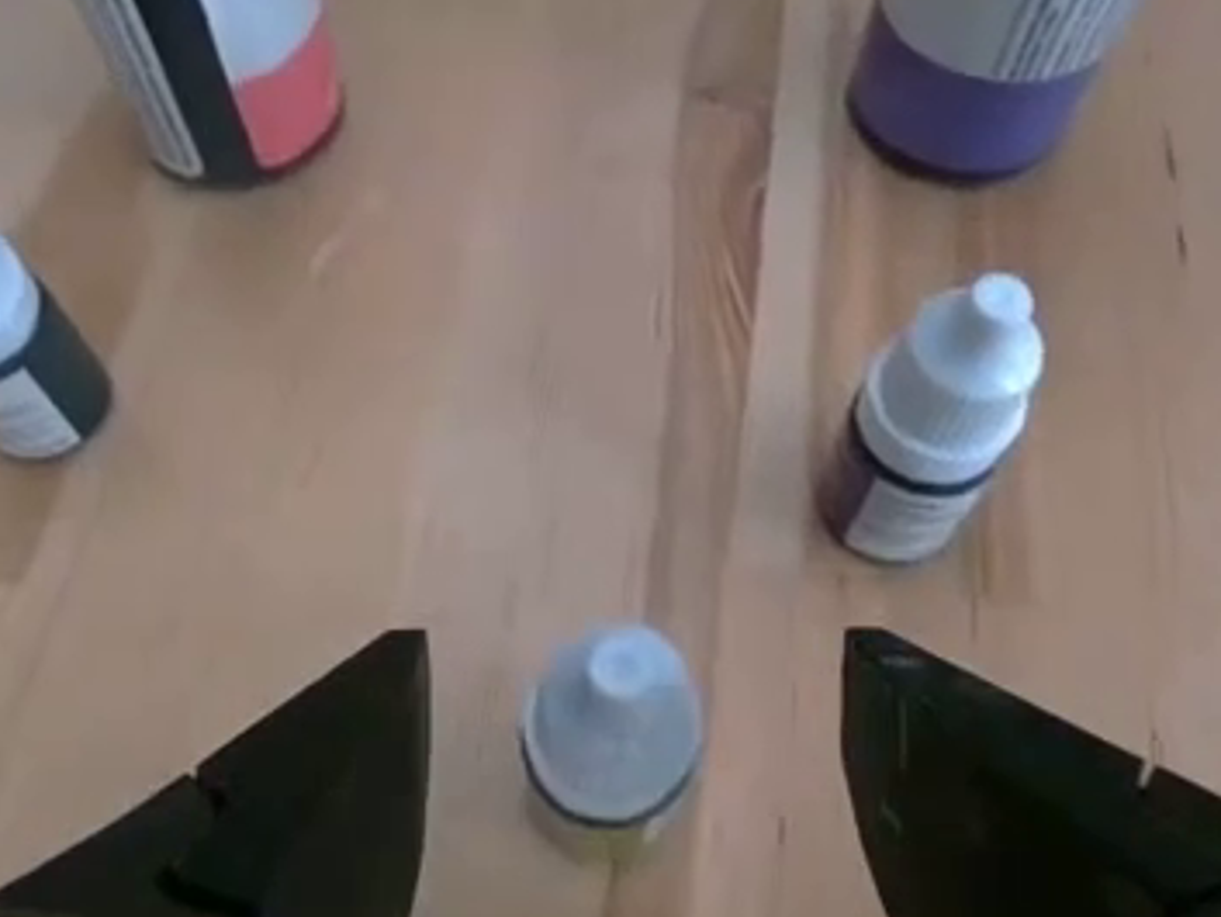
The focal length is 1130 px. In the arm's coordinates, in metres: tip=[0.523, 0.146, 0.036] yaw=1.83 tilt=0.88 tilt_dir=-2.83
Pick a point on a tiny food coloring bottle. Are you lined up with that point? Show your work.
Tiny food coloring bottle: pixel (610, 745)
Where the gripper would land if lowered straight down: (649, 672)
Offset right in the picture ~ -0.004 m
Offset up in the picture ~ -0.008 m
Picture right, in the arm's axes = (cos(yaw), sin(yaw)) = (cos(1.83), sin(1.83)) = (-0.256, 0.967)
Picture up, in the arm's axes = (-sin(yaw), cos(yaw)) = (-0.967, -0.256)
Move = offset right * picture right + offset up * picture up = -0.004 * (-0.256, 0.967) + (-0.008) * (-0.967, -0.256) = (0.009, -0.002) m
Goal = tip + move = (0.523, 0.146) + (0.009, -0.002) = (0.532, 0.144) m
Length of the move = sqrt(0.009**2 + (-0.002)**2) = 0.009 m
Lined up (within 0.02 m)? 0.009 < 0.02, so yes
